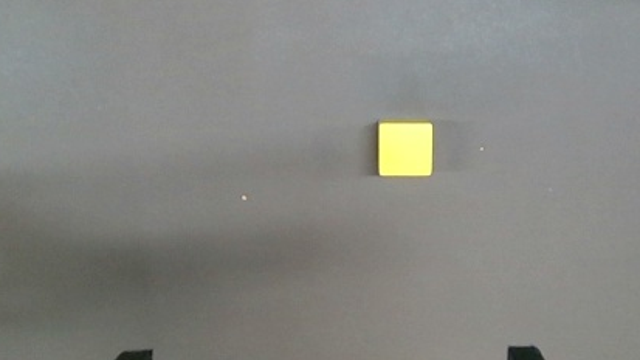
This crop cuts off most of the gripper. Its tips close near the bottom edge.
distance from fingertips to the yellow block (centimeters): 41.5
